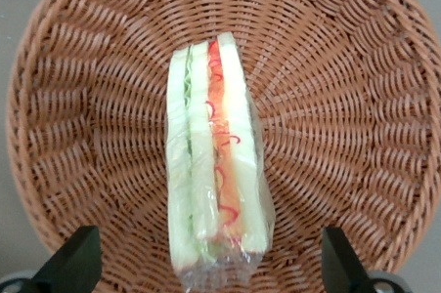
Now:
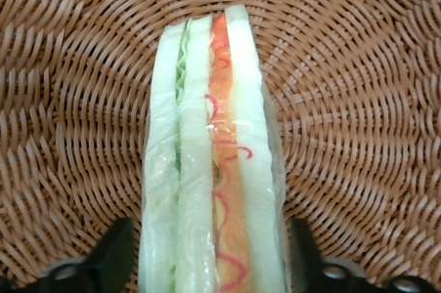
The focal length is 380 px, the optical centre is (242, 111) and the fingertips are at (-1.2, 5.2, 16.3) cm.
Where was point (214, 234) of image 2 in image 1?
[217, 193]
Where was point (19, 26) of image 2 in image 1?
[65, 58]
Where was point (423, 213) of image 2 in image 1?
[380, 182]
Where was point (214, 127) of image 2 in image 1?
[213, 123]
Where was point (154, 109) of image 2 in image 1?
[170, 114]
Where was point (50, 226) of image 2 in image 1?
[94, 208]
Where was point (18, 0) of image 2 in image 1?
[65, 39]
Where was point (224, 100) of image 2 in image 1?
[219, 104]
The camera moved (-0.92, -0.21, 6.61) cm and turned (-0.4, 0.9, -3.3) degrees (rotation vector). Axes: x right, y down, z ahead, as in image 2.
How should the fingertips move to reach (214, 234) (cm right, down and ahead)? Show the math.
Match in image 1: (217, 193)
Lens distortion: small
Corrected for the turn = (217, 193) rotated by (0.4, -0.9, 3.3) degrees = (206, 189)
Parallax in y = 189 − 234 = -45 px
Pixels from centre = 189 − 111 = 78 px
Depth = (focal length × move down − pixels from centre × move ahead) ÷ parallax = (380 × (-0.21) − 78 × 6.61) ÷ (-45) = (-79.8 − 515.58) ÷ (-45) = -595.38 ÷ (-45) = 13.2 cm
Right of the camera = (x − centre x) × depth ÷ focal length = (214 − 242) × 13.2 ÷ 380 = -1.0 cm
Down from the camera = (y − centre y) × depth ÷ focal length = (234 − 111) × 13.2 ÷ 380 = 4.3 cm
From the fingertips = (right, down, depth) − fingertips = (-1.0, 4.3, 13.2) − (-1.2, 5.2, 16.3) = (0.2, -0.9, -3.1) cm
Between the fingers? maybe
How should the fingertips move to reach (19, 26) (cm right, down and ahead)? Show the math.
Match in image 1: (65, 58)
Lens distortion: small
Corrected for the turn = (65, 58) rotated by (0.4, -0.9, 3.3) degrees = (61, 45)
Parallax in x = 61 − 19 = 42 px
Pixels from centre = 61 − 242 = -181 px
Depth = (focal length × move right − pixels from centre × move ahead) ÷ parallax = (380 × (-0.92) − (-181) × 6.61) ÷ 42 = (-349.6 − (-1196.41)) ÷ 42 = 846.81 ÷ 42 = 20.2 cm
Right of the camera = (x − centre x) × depth ÷ focal length = (19 − 242) × 20.2 ÷ 380 = -11.9 cm
Down from the camera = (y − centre y) × depth ÷ focal length = (26 − 111) × 20.2 ÷ 380 = -4.5 cm
From the fingertips = (right, down, depth) − fingertips = (-11.9, -4.5, 20.2) − (-1.2, 5.2, 16.3) = (-10.7, -9.7, 3.9) cm
Between the fingers? no
